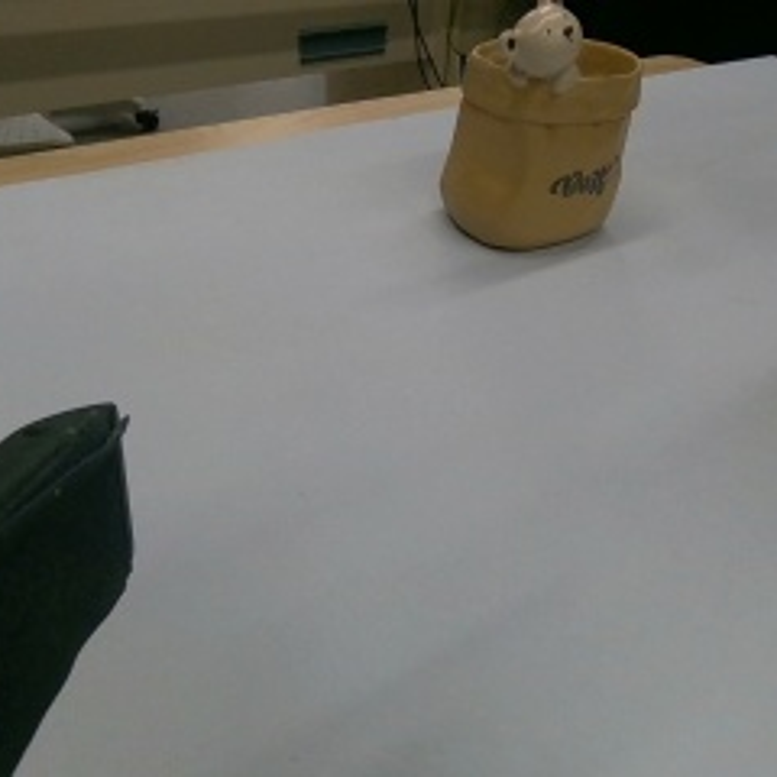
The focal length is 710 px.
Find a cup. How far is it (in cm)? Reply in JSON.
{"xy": [542, 144], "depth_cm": 29.7}
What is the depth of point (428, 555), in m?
0.195
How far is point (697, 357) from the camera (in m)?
0.271
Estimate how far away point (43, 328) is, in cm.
27.0
